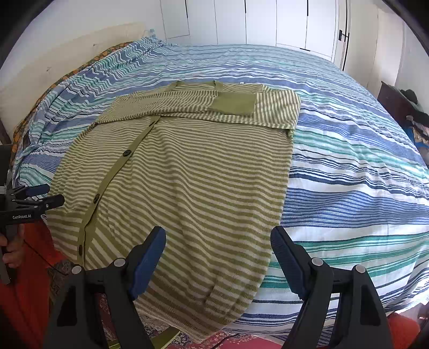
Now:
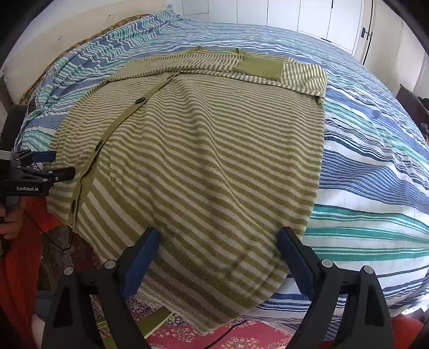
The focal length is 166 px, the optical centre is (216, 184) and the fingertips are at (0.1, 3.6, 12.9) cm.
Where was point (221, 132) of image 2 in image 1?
[195, 186]
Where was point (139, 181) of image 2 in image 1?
[132, 232]
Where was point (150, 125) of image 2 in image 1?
[136, 183]
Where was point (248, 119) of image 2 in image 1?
[218, 170]
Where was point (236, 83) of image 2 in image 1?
[211, 126]
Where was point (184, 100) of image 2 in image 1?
[164, 153]
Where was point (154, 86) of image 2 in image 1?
[138, 134]
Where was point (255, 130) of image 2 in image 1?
[224, 180]
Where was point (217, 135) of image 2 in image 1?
[192, 190]
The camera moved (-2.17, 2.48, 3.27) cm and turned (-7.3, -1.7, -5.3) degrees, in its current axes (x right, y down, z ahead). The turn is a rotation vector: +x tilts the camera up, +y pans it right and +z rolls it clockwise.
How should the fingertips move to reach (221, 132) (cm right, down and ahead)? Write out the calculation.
Match in image 1: (195, 186)
Lens distortion: small
Without the rotation = (195, 186) rotated by (7.3, 1.7, 5.3) degrees = (201, 163)
Shift in y = 163 - 132 = 31 px
Pixels from centre = 163 - 184 = -21 px
Depth = (focal length * move down - pixels from centre * move ahead) / shift = (166 * 2.48 - (-21) * 3.27) / 31 = (411.68 - (-68.67)) / 31 = 480.35 / 31 = 15.5 cm
Right of the camera ~ 0.5 cm
Down from the camera ~ -5.1 cm
From the fingertips = (right, down, depth) - fingertips = (0.5, -5.1, 15.5) - (0.1, 3.6, 12.9) = (0.4, -8.7, 2.6) cm
Between the fingers? no
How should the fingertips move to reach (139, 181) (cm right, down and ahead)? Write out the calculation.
Match in image 1: (132, 232)
Lens distortion: too large to triangulate
Estimated depth ~ 12.5 cm
Right of the camera ~ -6.3 cm
Down from the camera ~ -0.3 cm
From the fingertips = (right, down, depth) - fingertips = (-6.3, -0.3, 12.5) - (0.1, 3.6, 12.9) = (-6.4, -3.9, -0.4) cm
Between the fingers? no
